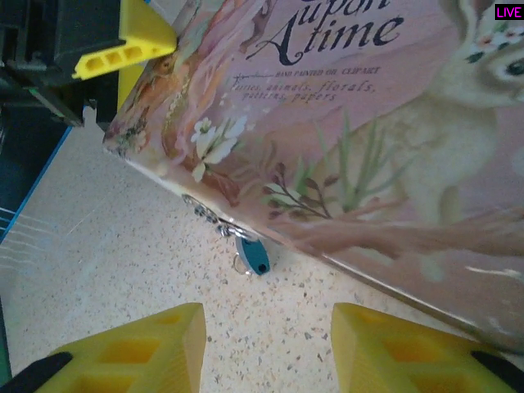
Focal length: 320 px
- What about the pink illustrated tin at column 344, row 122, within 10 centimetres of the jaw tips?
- yes
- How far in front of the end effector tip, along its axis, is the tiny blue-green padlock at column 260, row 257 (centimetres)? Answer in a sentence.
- The approach-axis offset between the TCP and the tiny blue-green padlock at column 260, row 257 is 8.6 centimetres.
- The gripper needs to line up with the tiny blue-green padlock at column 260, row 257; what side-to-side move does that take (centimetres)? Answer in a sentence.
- The lateral move that lines the hand up with the tiny blue-green padlock at column 260, row 257 is 0.4 centimetres left.
